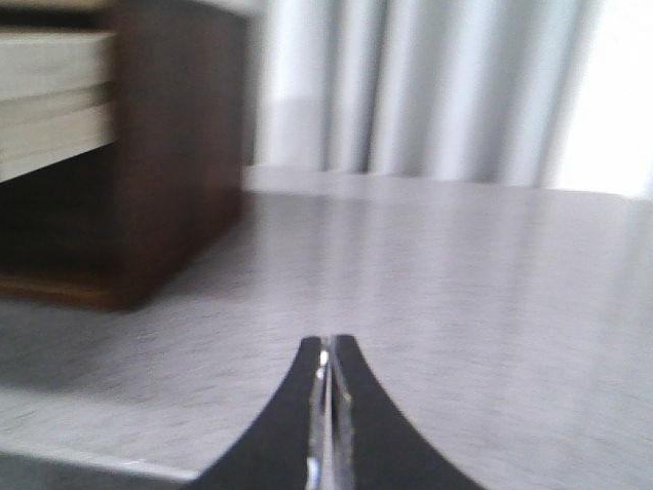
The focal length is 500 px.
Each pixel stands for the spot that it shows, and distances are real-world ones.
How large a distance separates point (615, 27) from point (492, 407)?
65.1cm

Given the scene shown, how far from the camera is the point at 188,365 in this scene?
0.296m

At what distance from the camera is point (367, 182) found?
0.741 meters

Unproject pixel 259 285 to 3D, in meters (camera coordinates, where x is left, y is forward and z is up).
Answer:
(0.053, 0.401, -0.032)

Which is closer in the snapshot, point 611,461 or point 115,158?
point 611,461

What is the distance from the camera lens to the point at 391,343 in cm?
32.6

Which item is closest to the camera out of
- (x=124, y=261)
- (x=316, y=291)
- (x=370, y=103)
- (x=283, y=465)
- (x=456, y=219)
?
(x=283, y=465)

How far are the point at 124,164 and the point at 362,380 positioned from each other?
0.267 metres

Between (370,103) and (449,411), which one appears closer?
(449,411)

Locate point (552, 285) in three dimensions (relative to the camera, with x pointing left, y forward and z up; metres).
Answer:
(-0.190, 0.425, -0.034)

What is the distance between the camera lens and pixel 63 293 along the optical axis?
34.6 cm

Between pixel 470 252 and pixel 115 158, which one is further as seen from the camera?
pixel 470 252

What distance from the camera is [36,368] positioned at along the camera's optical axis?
28.9 cm

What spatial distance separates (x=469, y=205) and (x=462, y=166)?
15.1 centimetres

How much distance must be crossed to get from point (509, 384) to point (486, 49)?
56.5 centimetres

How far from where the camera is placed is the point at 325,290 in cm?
39.6

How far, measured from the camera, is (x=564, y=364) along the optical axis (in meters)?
0.315

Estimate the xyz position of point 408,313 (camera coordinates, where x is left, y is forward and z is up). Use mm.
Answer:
(-59, 364, -50)

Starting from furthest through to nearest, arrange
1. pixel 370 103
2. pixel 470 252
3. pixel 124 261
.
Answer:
pixel 370 103 > pixel 470 252 > pixel 124 261

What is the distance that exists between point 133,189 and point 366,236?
0.257 meters

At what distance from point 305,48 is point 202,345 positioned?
56.2 centimetres

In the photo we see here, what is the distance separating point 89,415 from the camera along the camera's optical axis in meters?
0.254

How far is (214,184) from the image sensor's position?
1.494 ft
